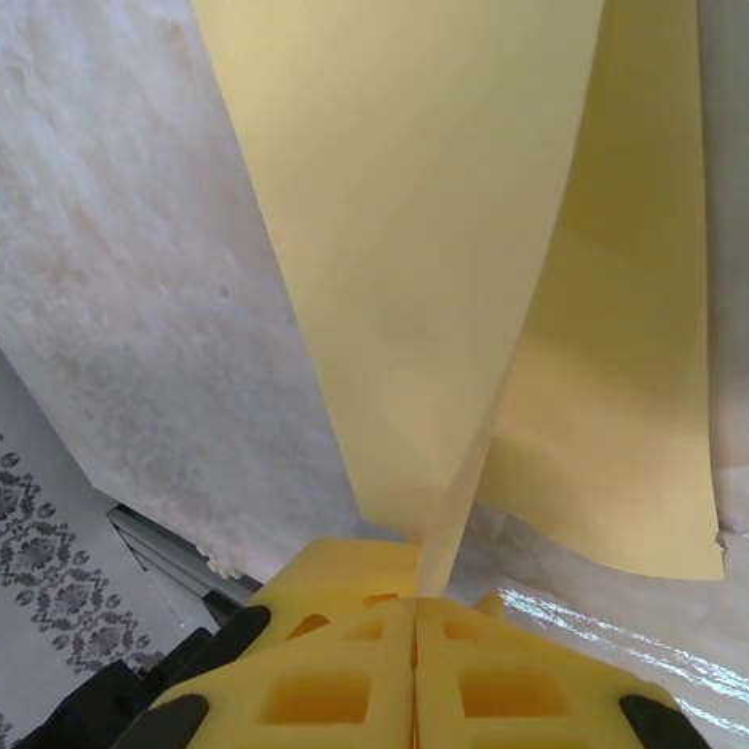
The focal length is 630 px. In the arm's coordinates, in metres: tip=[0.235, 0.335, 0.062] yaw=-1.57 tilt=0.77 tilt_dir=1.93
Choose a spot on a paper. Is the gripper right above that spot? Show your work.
Paper: at (599, 462)
Spot straight below the gripper: (587, 450)
Gap right in the image ≈ 0.003 m
Gap up in the image ≈ -0.001 m
Image right, in the arm's axes = (cos(yaw), sin(yaw)) = (cos(-1.57), sin(-1.57)) = (0.001, -1.000)
Image up, in the arm's axes = (-sin(yaw), cos(yaw)) = (1.000, 0.001)
Move = gap right × image right + gap up × image up = 0.003 × (0.001, -1.000) + (-0.001) × (1.000, 0.001) = (-0.001, -0.003) m
Target = tip + move = (0.235, 0.335) + (-0.001, -0.003) = (0.234, 0.332) m
Length of the move = √((-0.001)² + (-0.003)²) = 0.003 m
Lined up (within 0.02 m)? 0.003 < 0.02, so yes
